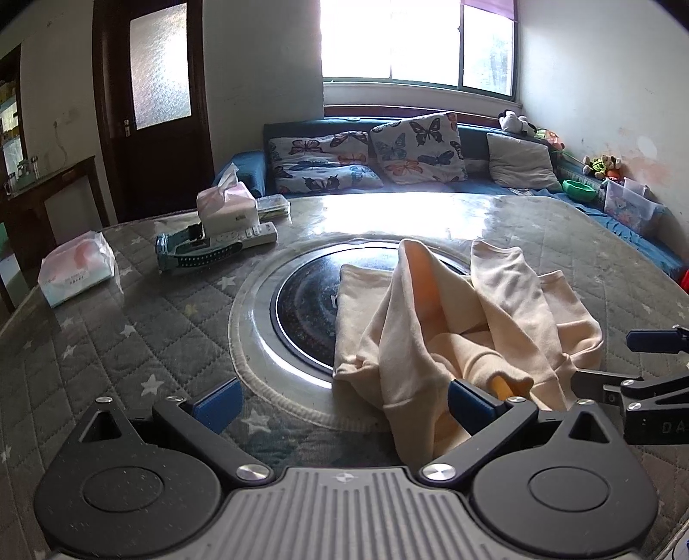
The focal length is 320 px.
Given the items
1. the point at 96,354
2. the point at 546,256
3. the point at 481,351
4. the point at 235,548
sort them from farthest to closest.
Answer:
the point at 546,256
the point at 96,354
the point at 481,351
the point at 235,548

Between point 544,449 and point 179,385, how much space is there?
27.0 centimetres

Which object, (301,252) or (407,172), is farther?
(407,172)

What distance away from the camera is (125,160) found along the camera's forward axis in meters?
1.983

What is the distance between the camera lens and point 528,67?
230.2cm

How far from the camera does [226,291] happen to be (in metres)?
0.358

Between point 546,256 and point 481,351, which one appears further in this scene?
point 546,256

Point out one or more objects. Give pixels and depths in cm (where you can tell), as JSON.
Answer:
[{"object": "dark door", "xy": [159, 107], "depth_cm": 193.8}, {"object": "window", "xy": [415, 41]}]

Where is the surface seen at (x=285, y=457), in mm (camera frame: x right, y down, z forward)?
(-42, 106, 200)

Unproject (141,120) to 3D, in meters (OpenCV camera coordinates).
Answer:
(-1.735, -1.555, 1.950)

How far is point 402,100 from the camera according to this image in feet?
8.136

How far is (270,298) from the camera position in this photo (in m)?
0.348

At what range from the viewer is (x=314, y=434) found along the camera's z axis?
21.5 cm

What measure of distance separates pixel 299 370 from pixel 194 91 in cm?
247.4

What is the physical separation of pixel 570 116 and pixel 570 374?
3174mm

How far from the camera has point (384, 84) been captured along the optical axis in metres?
2.389

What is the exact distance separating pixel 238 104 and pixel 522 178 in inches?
83.69

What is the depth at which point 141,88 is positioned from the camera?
1780 mm
